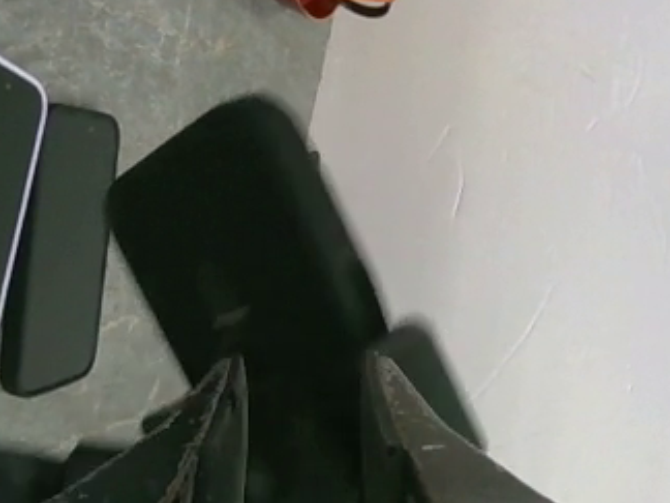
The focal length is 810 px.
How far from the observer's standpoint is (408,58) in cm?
90.5

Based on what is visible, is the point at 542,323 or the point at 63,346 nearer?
the point at 63,346

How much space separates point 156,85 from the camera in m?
0.513

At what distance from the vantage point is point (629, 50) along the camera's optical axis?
0.865m

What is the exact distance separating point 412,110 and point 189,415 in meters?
0.805

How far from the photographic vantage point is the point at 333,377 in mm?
173

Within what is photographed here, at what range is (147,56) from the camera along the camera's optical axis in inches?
19.58

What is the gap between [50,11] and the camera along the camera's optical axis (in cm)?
39.5

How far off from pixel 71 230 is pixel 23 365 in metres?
0.074

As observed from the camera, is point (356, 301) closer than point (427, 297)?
Yes

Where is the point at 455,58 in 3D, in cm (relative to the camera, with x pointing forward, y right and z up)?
(89.6, 13.2, 20.9)

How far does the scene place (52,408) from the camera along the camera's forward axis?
17.89 inches

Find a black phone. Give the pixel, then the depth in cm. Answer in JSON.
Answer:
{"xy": [240, 261], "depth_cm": 18.2}

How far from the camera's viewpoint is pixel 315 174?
0.175 metres

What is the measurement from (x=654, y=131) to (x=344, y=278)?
0.759 metres

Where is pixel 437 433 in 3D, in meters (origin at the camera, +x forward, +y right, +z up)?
(0.107, 0.014, -0.024)

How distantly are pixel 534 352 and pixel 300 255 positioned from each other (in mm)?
689

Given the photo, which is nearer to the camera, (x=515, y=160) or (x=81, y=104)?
(x=81, y=104)
